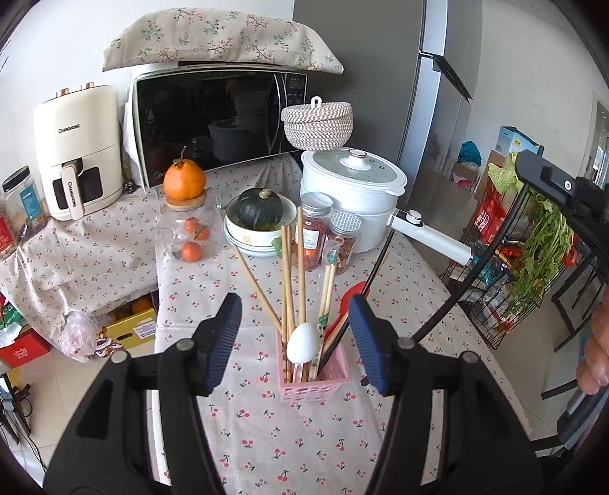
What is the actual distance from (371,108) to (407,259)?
0.467 metres

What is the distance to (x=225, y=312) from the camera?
0.316 feet

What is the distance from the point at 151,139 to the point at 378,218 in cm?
49.2

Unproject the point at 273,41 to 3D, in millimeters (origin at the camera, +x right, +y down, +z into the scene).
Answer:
(-47, -463, 400)

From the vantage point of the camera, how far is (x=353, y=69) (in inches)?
23.33

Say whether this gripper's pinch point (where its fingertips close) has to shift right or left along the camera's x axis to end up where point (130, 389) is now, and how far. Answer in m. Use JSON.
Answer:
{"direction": "left", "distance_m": 0.054}

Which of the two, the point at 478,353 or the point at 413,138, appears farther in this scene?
the point at 413,138

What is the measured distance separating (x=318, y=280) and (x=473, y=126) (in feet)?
8.983

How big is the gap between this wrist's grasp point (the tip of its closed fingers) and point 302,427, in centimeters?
23.9

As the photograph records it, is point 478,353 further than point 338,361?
Yes

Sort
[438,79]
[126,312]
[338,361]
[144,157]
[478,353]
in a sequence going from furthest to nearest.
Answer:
[126,312]
[438,79]
[144,157]
[478,353]
[338,361]

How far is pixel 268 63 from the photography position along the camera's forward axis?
1.445ft

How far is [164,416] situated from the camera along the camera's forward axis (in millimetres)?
42

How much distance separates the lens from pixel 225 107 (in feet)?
1.500

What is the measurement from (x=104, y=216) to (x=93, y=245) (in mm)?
75

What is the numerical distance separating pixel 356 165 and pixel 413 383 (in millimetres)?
462

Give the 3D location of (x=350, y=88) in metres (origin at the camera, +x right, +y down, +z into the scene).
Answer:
(0.184, -0.495, 0.634)

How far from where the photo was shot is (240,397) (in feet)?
0.865

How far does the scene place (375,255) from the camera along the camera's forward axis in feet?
1.719

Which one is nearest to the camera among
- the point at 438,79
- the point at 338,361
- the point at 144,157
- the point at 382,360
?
the point at 382,360

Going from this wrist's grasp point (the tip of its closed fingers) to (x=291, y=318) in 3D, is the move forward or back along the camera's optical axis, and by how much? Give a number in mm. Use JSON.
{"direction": "forward", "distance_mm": 102}

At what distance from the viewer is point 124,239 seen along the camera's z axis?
0.469 metres

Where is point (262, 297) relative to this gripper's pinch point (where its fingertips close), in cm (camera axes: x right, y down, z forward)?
(-3.3, 2.7, 11.2)

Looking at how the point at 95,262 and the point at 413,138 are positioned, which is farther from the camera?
the point at 413,138

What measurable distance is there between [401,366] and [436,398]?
0.341 metres

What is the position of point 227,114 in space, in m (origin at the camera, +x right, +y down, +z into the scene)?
(-0.155, -0.289, 0.472)

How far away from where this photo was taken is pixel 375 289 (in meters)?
0.445
